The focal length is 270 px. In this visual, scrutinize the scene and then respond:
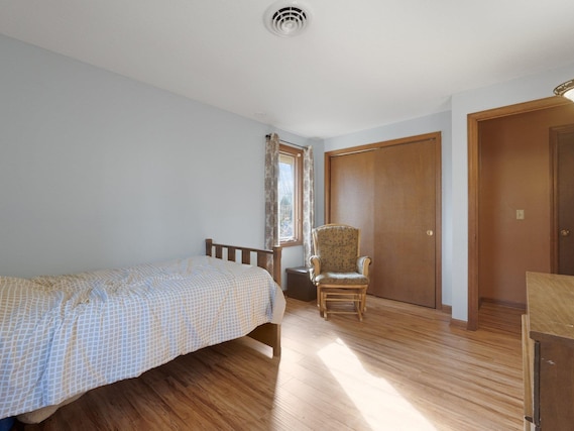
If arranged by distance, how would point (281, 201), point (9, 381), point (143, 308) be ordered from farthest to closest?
point (281, 201), point (143, 308), point (9, 381)

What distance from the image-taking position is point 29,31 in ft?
6.02

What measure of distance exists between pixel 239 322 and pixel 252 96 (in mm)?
2195

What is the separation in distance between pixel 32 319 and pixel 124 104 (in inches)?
76.2

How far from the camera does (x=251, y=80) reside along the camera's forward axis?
8.16 ft

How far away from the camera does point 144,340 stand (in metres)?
1.52

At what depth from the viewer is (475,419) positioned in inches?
59.6

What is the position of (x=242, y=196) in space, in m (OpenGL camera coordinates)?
(-0.56, 0.24, -3.40)

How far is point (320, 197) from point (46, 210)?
135 inches

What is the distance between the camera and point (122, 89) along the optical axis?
2422mm

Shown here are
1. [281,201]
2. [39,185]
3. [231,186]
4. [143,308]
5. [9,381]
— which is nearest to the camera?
[9,381]

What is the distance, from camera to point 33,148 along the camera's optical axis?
199 centimetres

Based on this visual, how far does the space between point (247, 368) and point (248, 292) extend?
55cm

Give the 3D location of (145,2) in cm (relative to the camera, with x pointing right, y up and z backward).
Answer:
(-82, 124, -157)

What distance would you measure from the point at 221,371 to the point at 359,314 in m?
1.63

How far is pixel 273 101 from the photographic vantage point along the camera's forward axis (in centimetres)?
295

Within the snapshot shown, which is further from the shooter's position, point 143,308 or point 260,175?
point 260,175

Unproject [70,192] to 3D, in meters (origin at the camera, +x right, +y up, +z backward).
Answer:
(-1.74, 0.19, -2.15)

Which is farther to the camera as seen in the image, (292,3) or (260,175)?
(260,175)

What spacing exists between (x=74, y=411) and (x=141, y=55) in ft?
8.01

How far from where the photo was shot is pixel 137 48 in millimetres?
2020

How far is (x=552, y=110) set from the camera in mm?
3170
